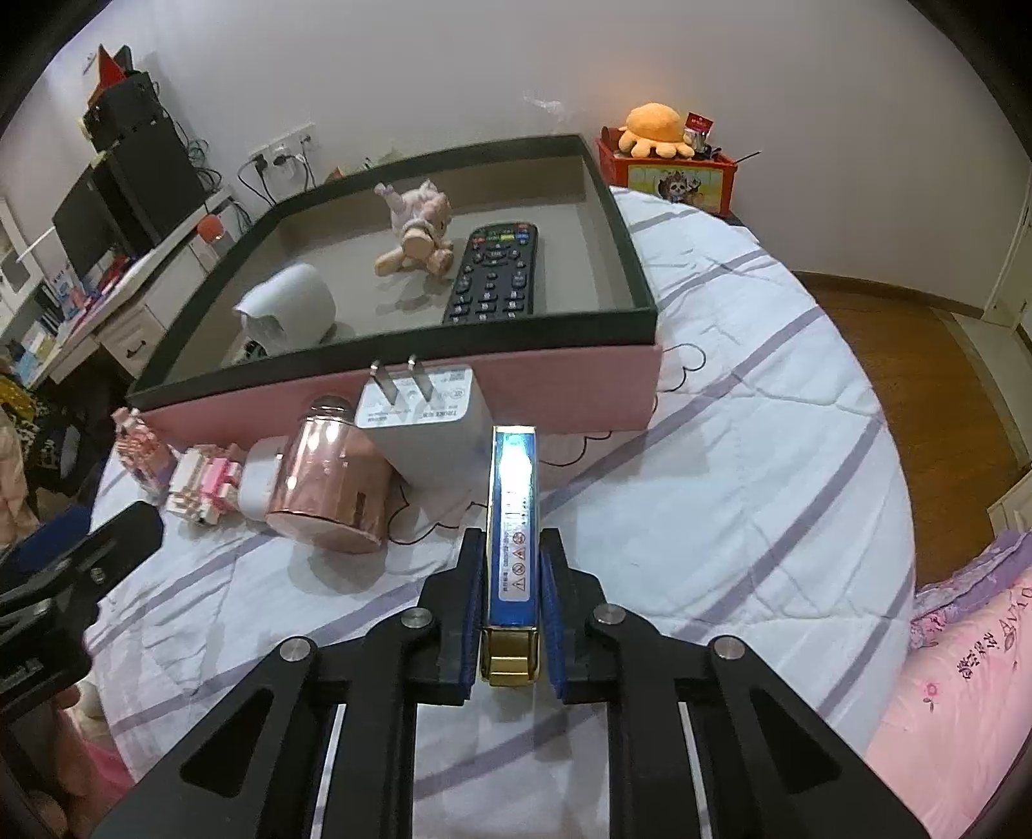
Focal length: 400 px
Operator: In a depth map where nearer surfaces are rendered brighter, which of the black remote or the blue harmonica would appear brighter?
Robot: The blue harmonica.
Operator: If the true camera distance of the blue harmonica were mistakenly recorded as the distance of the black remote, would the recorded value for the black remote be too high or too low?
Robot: Too low.
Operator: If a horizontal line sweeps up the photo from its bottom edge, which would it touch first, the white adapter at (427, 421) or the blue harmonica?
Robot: The blue harmonica.
